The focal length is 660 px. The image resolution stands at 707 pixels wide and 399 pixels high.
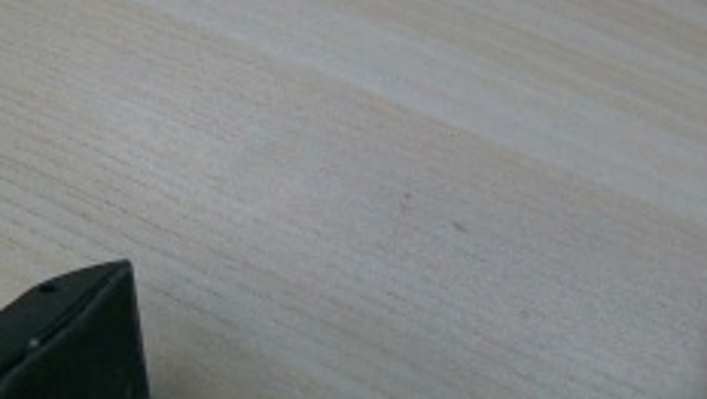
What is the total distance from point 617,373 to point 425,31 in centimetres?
7.4

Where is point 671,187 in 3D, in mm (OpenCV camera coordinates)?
(55, -2, 110)

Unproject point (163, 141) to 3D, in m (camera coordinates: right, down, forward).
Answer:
(-0.034, -0.010, 0.123)

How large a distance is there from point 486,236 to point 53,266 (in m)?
0.07

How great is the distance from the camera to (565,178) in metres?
0.11

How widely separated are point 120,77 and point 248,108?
0.086ft

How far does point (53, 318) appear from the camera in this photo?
7.0cm

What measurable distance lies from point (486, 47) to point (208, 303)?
0.07 metres

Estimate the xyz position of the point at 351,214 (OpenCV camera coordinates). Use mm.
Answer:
(0, 3, 112)

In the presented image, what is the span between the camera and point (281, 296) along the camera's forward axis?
4.14 inches

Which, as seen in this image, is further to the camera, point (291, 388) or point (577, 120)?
point (577, 120)

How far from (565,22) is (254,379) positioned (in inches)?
3.53

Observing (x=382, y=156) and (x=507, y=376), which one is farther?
(x=382, y=156)

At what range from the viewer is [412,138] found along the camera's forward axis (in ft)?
0.39

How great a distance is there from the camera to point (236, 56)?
5.18 inches

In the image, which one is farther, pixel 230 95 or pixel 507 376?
pixel 230 95

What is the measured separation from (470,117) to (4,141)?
3.32 inches

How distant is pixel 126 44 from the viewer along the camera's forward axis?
135 mm

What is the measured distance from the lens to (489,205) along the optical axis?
0.11 meters

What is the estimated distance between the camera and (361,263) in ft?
0.35

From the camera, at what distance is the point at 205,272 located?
108 mm
